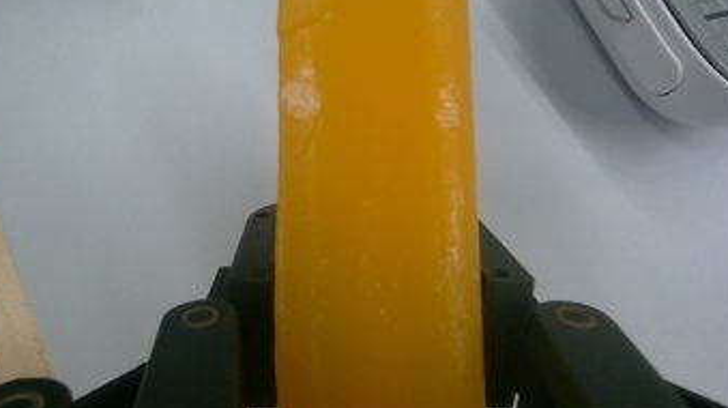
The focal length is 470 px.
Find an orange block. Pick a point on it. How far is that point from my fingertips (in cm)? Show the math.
Where the fingertips would meet: pixel (356, 241), depth ≈ 11.2 cm
Orange block: pixel (379, 172), depth ≈ 7.1 cm
Forward = object depth − fingertip depth = 7.1 − 11.2 = -4.1 cm
Right of the fingertips ≈ 0.0 cm
Down from the fingertips ≈ -1.3 cm
Total distance = √(forward² + right² + down²) = √((-4.1)² + 0.0² + (-1.3)²) = 4.3 cm
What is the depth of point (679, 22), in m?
0.164
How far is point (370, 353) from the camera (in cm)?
6.8
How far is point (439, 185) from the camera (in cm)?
7.0
